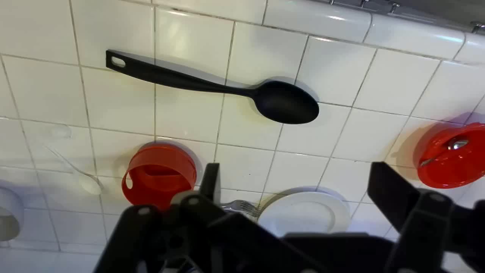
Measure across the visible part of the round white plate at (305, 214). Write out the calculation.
True size: about 19.6 cm
Opposite edges: (259, 217), (348, 209)
Size in pixels = sqrt((348 - 259)^2 + (217 - 209)^2) = 89 px
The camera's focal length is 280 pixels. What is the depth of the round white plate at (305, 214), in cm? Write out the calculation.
Depth = focal length * true size / size in pixels = 280 * 19.6 / 89 = 61.7 cm
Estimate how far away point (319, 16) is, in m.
0.399
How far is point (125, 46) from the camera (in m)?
0.411
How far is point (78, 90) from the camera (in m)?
0.448
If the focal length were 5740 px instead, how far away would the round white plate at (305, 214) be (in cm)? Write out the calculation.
Depth = focal length * true size / size in pixels = 5740 * 19.6 / 89 = 1264.1 cm
